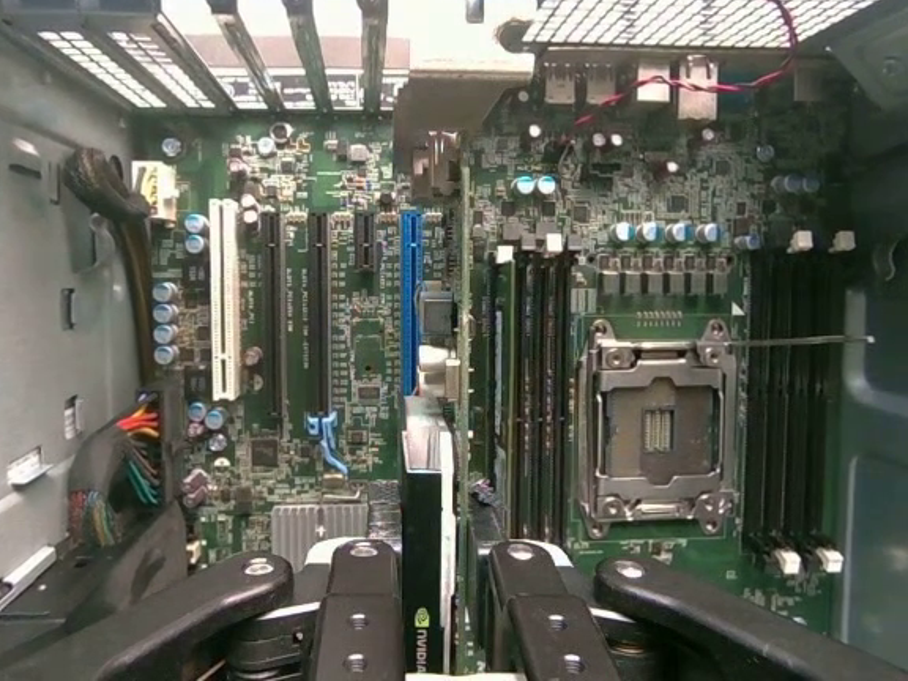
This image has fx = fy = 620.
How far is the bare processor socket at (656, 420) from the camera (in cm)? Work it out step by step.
Actual size ≈ 8.4 cm
Opposite edges: (656, 341), (656, 519)
Size in pixels = 519 − 341 = 178 px
Depth = focal length × actual size / size in pixels = 620 × 8.4 / 178 = 29.3 cm
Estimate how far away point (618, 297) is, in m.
0.286
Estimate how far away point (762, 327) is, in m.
0.290
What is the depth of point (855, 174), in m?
0.282
